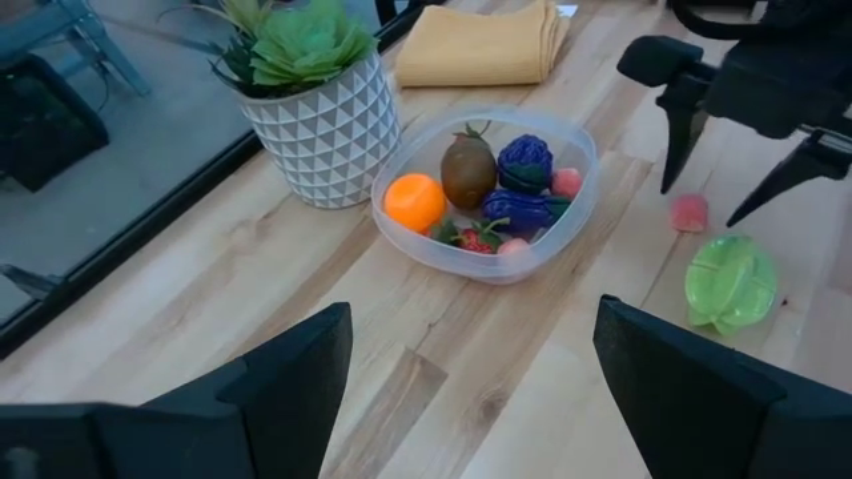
Operator: Where is the white patterned pot at 326,128 left-right relative to the gripper fingers, and how far (millimetres)?
Robot: Maybe 97 mm to the left.
Operator: Estimate the straight-line distance from the gripper tips to the light green toy fruit at 732,280. (in millimetres)
Robot: I estimate 237 mm.
Operator: Tool tip moves 400 mm along its heading. Still short of the orange fruit at 416,201 afterwards? (Y/N)
Robot: N
Operator: How far in the gripper's pointing direction does the white patterned pot at 326,128 lie beyond the fingertips (millimetres)?
Robot: Approximately 274 mm.
